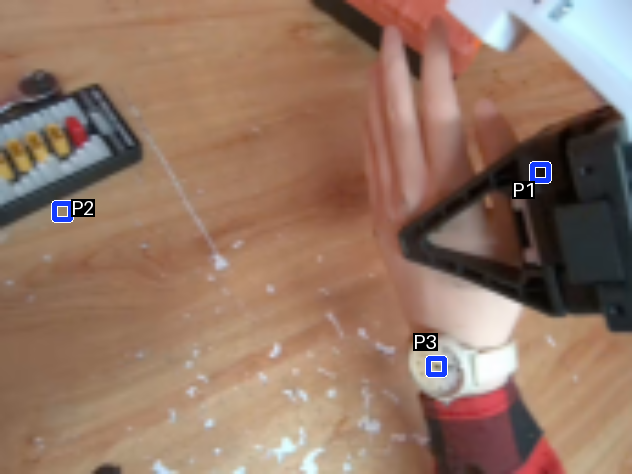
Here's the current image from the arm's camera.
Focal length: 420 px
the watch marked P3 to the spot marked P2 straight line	27.7cm
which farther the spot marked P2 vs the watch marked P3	the spot marked P2
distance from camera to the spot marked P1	17.8cm
